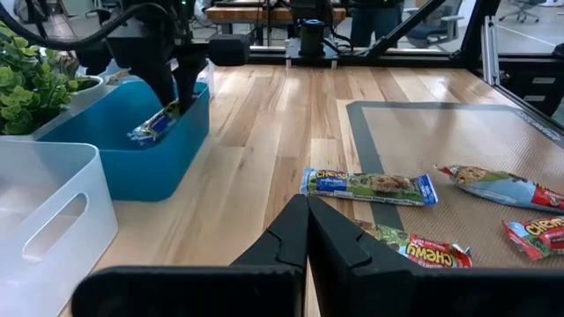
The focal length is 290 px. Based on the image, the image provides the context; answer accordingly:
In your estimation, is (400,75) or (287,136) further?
(400,75)

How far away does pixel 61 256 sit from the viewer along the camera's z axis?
205mm

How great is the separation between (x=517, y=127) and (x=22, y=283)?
60.5 cm

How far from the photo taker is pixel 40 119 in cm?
29.8

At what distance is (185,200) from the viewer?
31.0 centimetres

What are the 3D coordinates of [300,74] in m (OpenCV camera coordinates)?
(0.038, -0.201, 0.659)

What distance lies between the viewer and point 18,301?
0.177 metres

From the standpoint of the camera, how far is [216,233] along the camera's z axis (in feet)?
0.892

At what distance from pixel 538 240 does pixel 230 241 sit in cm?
27.3

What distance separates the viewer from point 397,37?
70.0 cm

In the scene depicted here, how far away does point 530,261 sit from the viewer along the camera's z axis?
0.792 feet

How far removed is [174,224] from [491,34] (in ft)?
2.481

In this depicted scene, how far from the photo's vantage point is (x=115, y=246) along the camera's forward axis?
0.848 feet

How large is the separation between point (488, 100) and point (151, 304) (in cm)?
64.6

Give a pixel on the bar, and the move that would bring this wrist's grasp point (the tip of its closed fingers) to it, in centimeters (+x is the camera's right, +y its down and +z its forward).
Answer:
(152,128), offset (-16.3, -5.8, 21.9)

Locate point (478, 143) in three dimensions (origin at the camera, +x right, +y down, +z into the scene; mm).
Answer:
(276, -25, 401)

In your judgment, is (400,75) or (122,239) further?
(400,75)

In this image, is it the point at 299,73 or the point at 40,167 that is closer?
the point at 40,167
